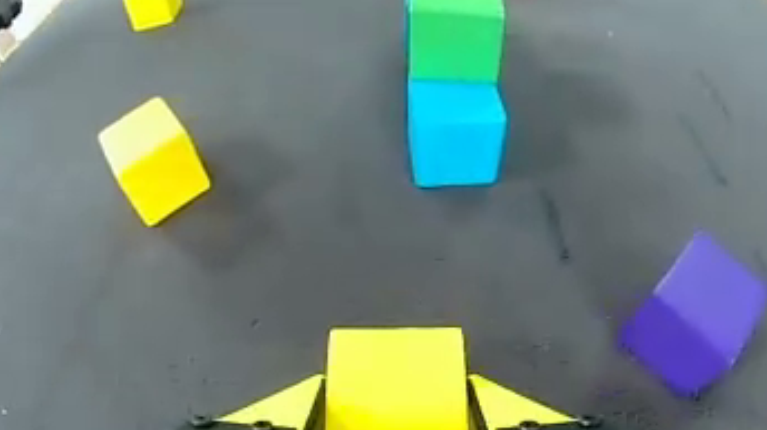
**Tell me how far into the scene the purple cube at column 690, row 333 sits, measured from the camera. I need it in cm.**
About 10.2 centimetres.

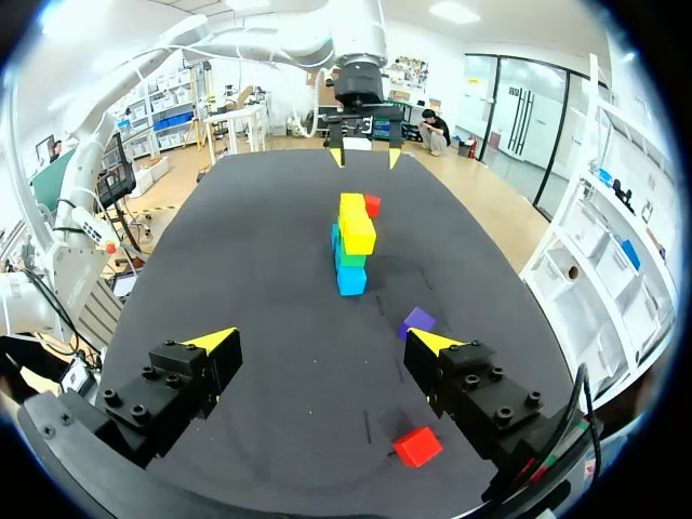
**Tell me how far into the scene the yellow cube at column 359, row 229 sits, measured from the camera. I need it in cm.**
About 24.8 centimetres.

